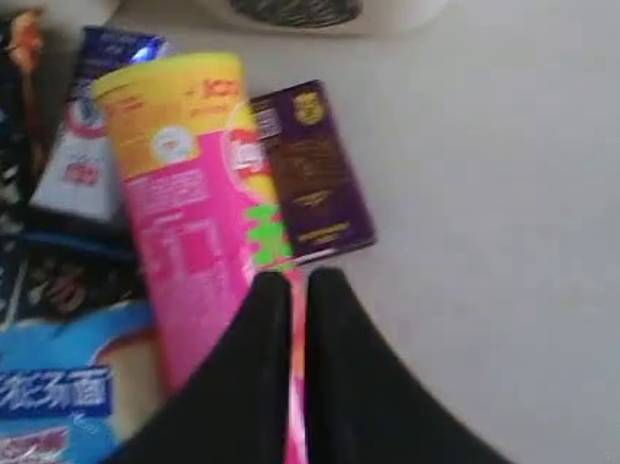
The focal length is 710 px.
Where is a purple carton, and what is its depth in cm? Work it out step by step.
Location: (314, 168)
Endpoints: (289, 87), (337, 255)
Span in the image = √((337 - 289)² + (255 - 87)²) = 175 px
Real span ≈ 9.0 cm
Depth = focal length × real span / span in the image = 710 × 9.0 / 175 = 36.5 cm
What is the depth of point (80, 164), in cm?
35.7
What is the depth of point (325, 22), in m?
0.381
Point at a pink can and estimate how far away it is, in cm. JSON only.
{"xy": [191, 232], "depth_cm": 29.9}
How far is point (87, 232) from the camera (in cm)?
35.3
